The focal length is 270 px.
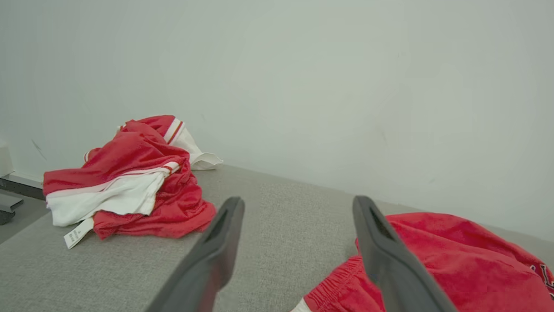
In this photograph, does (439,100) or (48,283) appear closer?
(48,283)

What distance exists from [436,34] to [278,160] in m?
0.420

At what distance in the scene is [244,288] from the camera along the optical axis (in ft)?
0.769

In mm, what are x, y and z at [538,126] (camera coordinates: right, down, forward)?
(562, -65, 547)

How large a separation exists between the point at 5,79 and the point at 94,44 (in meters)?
0.284

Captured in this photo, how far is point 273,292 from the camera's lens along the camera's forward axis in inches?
9.21

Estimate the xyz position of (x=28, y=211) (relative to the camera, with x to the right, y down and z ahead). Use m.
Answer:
(-0.687, 0.153, 0.753)

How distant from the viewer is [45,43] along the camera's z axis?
2.075 feet

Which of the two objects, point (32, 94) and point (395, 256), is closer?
point (395, 256)

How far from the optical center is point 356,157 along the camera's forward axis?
2.071 ft

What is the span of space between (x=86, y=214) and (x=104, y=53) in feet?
1.600

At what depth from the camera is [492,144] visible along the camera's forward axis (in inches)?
22.66

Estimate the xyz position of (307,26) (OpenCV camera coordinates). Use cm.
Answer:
(6.0, -25.8, 54.9)

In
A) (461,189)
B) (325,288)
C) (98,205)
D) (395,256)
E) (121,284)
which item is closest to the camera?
(395,256)

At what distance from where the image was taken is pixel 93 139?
2.348 feet

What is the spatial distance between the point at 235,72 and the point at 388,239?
0.577 metres

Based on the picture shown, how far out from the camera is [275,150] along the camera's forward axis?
0.653 m

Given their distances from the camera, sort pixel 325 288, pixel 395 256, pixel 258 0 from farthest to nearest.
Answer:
pixel 258 0, pixel 325 288, pixel 395 256

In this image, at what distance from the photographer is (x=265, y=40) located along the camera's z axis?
22.47 inches

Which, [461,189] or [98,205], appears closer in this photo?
[98,205]

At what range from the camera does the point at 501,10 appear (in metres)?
0.487

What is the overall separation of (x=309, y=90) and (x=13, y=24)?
2.270 feet

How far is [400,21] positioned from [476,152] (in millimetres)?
336
